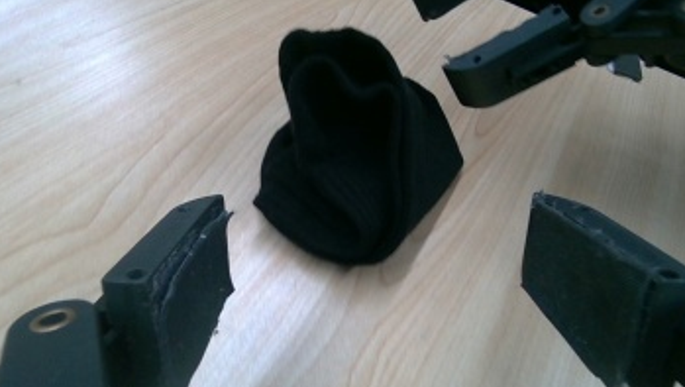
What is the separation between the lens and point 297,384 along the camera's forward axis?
152 mm

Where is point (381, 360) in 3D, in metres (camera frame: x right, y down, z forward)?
(0.015, 0.064, 0.163)

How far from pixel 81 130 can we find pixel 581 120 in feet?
0.97

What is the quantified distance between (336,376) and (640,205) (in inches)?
7.86

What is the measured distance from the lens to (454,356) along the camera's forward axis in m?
0.17

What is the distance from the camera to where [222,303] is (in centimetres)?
9.7

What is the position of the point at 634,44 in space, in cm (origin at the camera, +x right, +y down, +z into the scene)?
(8.9, -4.5, 13.0)

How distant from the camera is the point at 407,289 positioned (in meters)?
0.18

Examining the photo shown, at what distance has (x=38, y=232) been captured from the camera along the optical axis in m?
0.17

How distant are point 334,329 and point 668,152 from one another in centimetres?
25.2

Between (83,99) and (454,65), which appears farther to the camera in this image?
(83,99)

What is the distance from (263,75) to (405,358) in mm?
176

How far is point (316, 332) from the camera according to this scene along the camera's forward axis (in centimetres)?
16.5

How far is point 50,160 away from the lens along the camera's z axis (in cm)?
19.1

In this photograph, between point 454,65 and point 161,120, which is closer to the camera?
point 454,65

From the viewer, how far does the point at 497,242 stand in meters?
0.21

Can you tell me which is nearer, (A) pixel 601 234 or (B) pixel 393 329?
(A) pixel 601 234

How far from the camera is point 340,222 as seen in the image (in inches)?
7.09

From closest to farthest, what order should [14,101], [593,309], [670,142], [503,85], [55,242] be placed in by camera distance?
1. [593,309]
2. [503,85]
3. [55,242]
4. [14,101]
5. [670,142]

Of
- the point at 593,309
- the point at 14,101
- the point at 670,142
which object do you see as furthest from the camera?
the point at 670,142

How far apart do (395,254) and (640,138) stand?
20.2 cm

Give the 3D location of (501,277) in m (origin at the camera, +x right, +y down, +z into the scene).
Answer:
(0.072, 0.039, 0.195)

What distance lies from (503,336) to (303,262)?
3.51 inches
